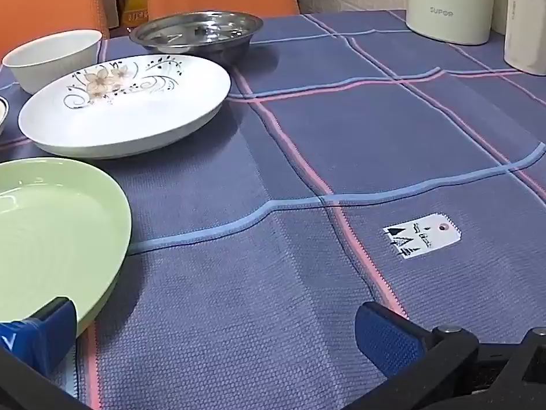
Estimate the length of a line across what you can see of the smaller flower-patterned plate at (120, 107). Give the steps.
Physical span ≈ 17.6 cm
Edge pixels: (21, 130), (230, 83)
Span in pixels = √((230 - 21)² + (130 - 83)²) = 214 px
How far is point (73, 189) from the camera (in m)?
0.283
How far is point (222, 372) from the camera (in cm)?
17.7
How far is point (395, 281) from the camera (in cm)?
20.9
